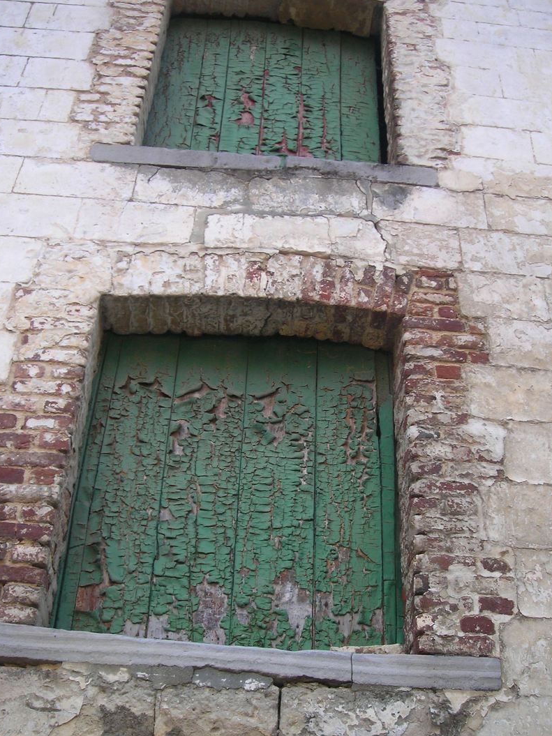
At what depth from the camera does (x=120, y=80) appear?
464 centimetres

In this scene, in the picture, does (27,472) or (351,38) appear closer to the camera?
(27,472)

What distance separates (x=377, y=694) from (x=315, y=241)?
2069 millimetres

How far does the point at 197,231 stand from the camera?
4067 millimetres

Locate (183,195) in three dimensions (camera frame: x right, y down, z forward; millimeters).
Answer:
(-452, -846, 4207)

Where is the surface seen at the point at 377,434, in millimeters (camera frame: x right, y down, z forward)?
(451, 295, 3793)

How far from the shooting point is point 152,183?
4.25 meters

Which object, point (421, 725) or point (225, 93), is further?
point (225, 93)

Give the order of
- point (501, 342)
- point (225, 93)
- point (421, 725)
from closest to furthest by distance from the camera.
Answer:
point (421, 725) < point (501, 342) < point (225, 93)

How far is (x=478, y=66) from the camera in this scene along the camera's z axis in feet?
16.0

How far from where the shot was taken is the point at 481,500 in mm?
3371

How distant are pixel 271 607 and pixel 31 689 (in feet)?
3.11

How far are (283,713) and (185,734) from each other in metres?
0.34

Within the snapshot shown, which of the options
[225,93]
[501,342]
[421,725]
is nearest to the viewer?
[421,725]

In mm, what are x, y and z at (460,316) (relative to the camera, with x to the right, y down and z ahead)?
(840, -234, 3871)

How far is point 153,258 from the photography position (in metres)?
3.96

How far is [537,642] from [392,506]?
0.82m

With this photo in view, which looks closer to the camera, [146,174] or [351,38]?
[146,174]

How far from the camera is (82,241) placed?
4007 mm

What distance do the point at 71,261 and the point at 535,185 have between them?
7.74 feet

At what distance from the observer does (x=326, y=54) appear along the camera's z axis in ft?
17.4

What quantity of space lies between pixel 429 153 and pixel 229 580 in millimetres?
2456

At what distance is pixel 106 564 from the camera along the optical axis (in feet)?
11.2
